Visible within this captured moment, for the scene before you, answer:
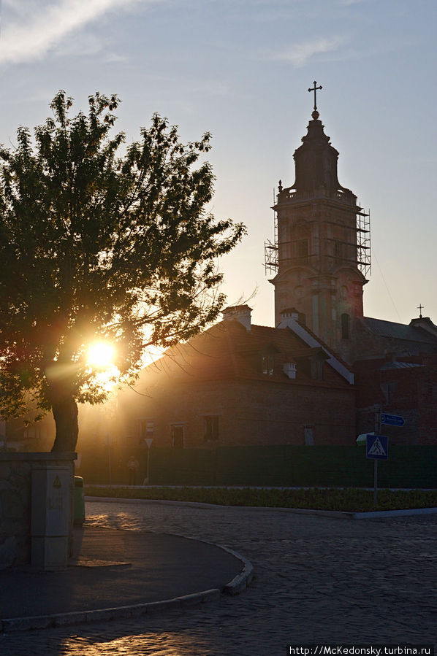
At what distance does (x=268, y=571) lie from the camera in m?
12.3

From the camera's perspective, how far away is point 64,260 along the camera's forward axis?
68.1ft

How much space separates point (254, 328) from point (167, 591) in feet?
152

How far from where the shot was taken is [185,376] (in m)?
50.9

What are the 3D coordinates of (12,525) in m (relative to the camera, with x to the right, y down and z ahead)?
(-3.04, 2.91, 12.38)

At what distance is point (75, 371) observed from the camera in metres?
22.1

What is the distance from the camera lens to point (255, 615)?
29.3ft

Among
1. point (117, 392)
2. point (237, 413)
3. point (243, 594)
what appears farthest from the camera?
point (117, 392)

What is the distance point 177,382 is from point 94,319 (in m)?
29.5

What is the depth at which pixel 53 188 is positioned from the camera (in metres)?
20.9

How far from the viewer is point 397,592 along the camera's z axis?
10281mm

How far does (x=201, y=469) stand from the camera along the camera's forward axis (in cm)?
4212

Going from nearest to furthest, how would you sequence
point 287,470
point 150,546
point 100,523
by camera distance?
point 150,546, point 100,523, point 287,470

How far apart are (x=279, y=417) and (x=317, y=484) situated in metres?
11.5

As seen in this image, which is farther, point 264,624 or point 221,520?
point 221,520

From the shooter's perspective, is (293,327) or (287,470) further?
(293,327)

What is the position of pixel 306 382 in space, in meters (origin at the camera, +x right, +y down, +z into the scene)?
(5.51, 3.43, 52.53)

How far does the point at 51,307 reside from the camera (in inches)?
794

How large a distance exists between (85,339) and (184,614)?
13206mm

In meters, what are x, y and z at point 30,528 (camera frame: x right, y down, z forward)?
(-2.80, 2.99, 12.48)

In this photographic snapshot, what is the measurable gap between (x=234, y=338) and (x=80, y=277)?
3181cm

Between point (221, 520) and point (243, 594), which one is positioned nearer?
point (243, 594)

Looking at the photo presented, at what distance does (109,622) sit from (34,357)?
15.4m
